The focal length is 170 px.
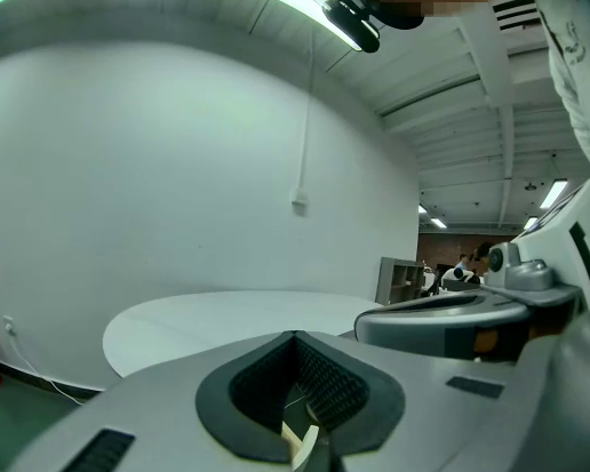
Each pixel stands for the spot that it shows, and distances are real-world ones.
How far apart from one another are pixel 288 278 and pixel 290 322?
45.6 cm

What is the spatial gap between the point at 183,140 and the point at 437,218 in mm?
5641

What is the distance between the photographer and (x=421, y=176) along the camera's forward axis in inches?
104.95

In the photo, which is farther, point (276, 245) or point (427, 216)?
point (427, 216)

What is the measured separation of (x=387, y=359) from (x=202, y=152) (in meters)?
0.989

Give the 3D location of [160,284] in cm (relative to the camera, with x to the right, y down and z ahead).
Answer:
(-62.8, 21.7, 66.0)

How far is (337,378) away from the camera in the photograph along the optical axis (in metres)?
0.061

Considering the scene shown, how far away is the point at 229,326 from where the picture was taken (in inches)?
18.57

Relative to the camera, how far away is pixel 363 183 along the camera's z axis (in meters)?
1.409

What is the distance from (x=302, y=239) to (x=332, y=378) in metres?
1.014

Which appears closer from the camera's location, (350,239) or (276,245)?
(276,245)

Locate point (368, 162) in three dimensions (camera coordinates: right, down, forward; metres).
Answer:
(0.671, -0.673, 1.463)

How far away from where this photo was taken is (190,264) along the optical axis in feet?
2.426

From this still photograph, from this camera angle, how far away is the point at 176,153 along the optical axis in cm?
69.9

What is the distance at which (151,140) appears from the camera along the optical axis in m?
0.628

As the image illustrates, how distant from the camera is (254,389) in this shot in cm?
6.1

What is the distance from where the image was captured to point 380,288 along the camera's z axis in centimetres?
149.7

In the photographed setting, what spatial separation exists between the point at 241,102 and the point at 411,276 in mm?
2213

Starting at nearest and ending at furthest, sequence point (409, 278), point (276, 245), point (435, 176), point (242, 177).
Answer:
point (242, 177)
point (276, 245)
point (409, 278)
point (435, 176)

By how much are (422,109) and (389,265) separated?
5.099 ft

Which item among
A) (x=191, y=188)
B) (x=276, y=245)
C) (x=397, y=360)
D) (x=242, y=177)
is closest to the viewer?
(x=397, y=360)

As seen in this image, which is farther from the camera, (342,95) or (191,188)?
(342,95)

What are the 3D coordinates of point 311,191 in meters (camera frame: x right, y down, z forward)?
(0.109, -0.293, 1.115)
